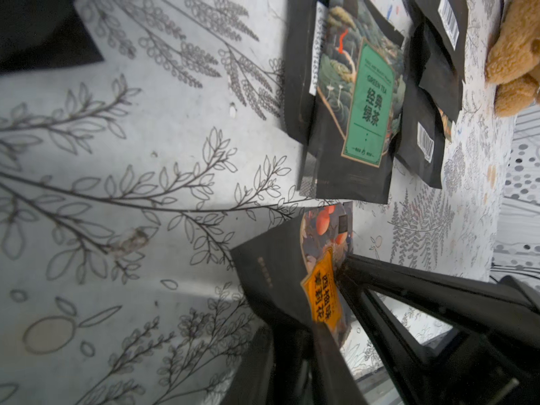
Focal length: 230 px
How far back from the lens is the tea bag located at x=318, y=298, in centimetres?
10.9cm
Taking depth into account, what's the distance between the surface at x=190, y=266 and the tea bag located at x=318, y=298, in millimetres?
63mm
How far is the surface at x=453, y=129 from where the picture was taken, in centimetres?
22.8cm
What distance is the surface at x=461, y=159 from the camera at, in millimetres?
255mm
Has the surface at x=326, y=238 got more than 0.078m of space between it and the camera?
Yes
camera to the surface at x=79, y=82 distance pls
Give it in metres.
0.060m
